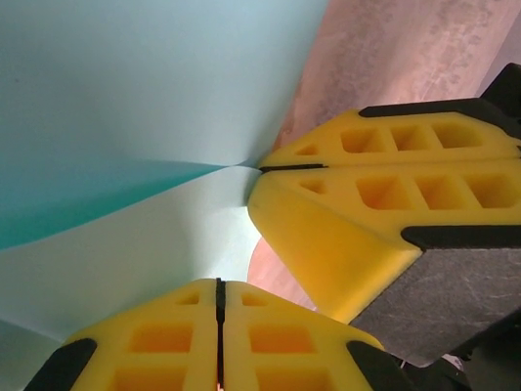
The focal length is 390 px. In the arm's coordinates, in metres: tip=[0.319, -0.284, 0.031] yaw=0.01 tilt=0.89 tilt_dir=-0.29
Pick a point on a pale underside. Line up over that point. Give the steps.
Pale underside: at (138, 255)
Spot straight below the gripper: (179, 267)
Error right in the image: about -0.011 m
Error up in the image: about 0.016 m
Image right, in the arm's axes = (cos(yaw), sin(yaw)) = (cos(0.01), sin(0.01)) = (1.000, 0.010)
Image up, in the arm's axes = (-sin(yaw), cos(yaw)) = (-0.010, 1.000)
Move = error right * image right + error up * image up = -0.011 * (1.000, 0.010) + 0.016 * (-0.010, 1.000) = (-0.011, 0.016) m
New position = tip + move = (0.319, -0.284) + (-0.011, 0.016) = (0.308, -0.268) m
Length of the move = sqrt((-0.011)^2 + 0.016^2) = 0.019 m
Lined up before the move (within 0.02 m)? 0.019 < 0.02, so yes
